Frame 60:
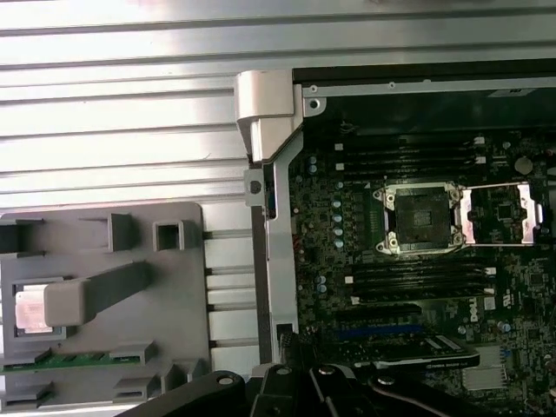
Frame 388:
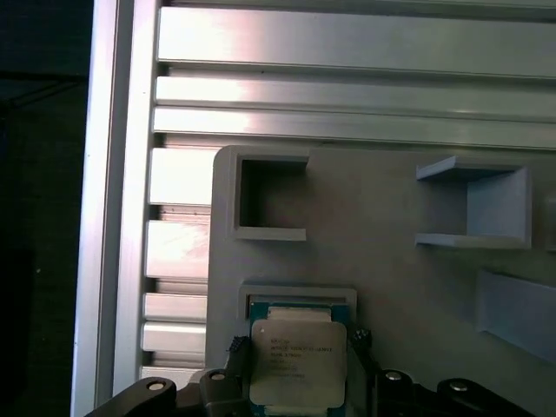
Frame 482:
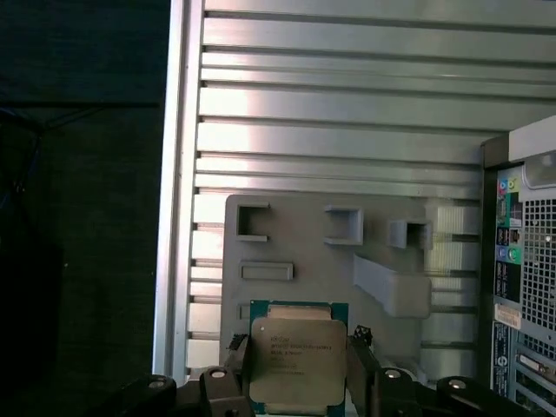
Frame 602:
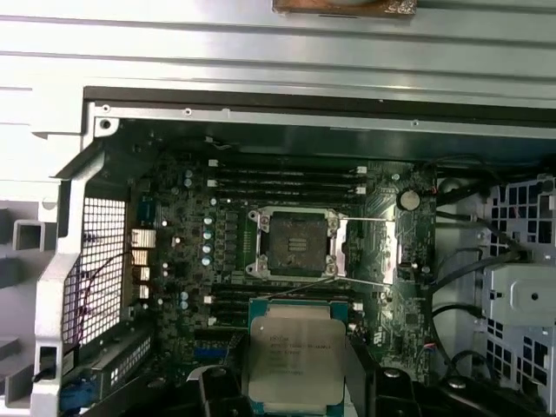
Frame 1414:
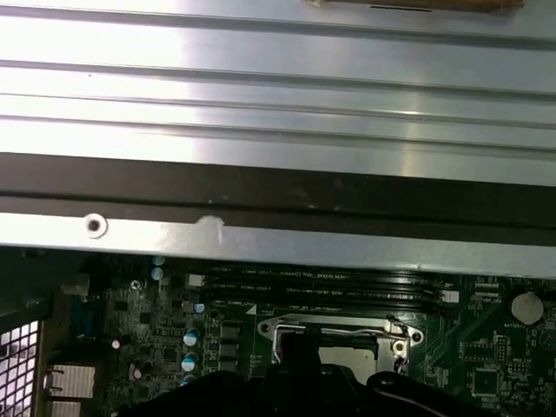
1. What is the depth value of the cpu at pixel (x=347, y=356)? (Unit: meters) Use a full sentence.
The cpu at pixel (x=347, y=356) has a depth from the camera of 0.21 m.
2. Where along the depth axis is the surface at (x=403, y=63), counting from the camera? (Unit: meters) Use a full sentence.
The range from the camera to the surface at (x=403, y=63) is 0.24 m.
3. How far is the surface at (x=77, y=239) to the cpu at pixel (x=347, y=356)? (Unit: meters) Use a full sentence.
Between the surface at (x=77, y=239) and the cpu at pixel (x=347, y=356), the distance is 0.18 m.
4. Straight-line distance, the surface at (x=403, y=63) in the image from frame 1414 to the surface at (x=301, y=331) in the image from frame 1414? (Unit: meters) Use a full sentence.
Measured point to point, the surface at (x=403, y=63) in the image from frame 1414 and the surface at (x=301, y=331) in the image from frame 1414 are 0.19 m apart.
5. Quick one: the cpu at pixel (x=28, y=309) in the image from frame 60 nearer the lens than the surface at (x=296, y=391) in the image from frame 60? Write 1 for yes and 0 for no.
0
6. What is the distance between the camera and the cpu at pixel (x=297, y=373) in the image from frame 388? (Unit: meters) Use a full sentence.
The camera is separated from the cpu at pixel (x=297, y=373) in the image from frame 388 by 0.15 m.
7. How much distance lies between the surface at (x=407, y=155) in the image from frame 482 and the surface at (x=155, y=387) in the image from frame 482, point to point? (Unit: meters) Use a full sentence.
Between the surface at (x=407, y=155) in the image from frame 482 and the surface at (x=155, y=387) in the image from frame 482, the distance is 0.35 m.
